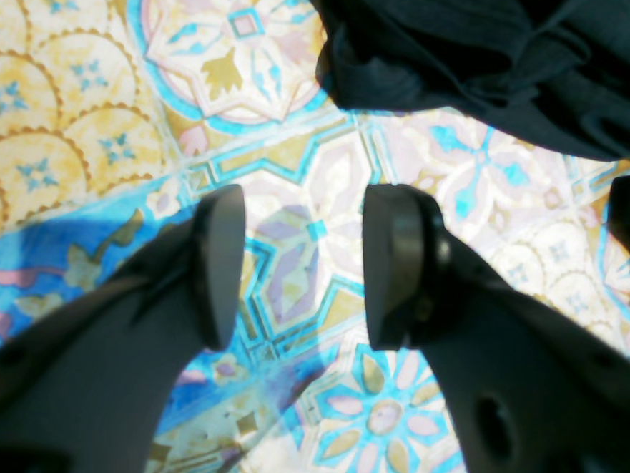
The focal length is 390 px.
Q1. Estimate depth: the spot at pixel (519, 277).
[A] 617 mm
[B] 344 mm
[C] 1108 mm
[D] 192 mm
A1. [D] 192 mm

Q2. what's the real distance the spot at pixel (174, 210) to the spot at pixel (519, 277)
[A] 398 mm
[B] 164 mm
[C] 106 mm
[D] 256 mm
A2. [B] 164 mm

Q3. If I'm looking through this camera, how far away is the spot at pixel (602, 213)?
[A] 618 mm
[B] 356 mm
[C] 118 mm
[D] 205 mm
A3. [D] 205 mm

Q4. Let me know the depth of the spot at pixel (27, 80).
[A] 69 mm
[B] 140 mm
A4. [B] 140 mm

